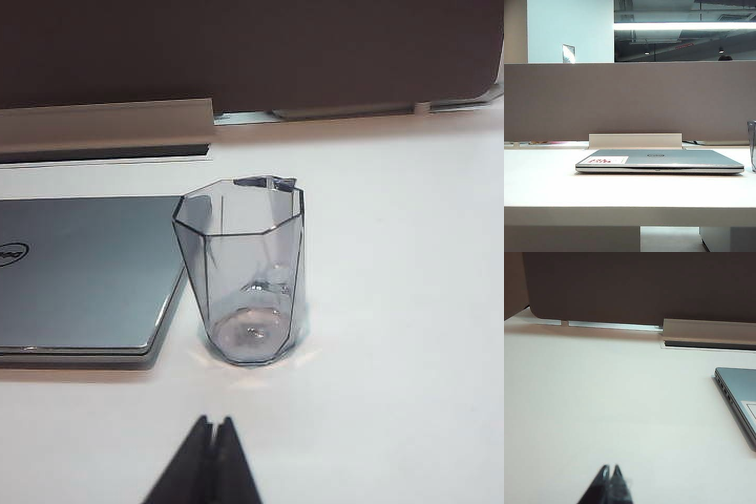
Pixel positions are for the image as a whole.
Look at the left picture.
I wonder if the closed laptop seen at (46, 275) is further away from the camera than the surface at (98, 423). (yes/no)
=> yes
How far away from the viewer does the surface at (130, 348) sit in mm? No need to be exact.
=> 309mm
Who's farther from the camera here, the surface at (121, 155) or the surface at (140, 451)?
=> the surface at (121, 155)
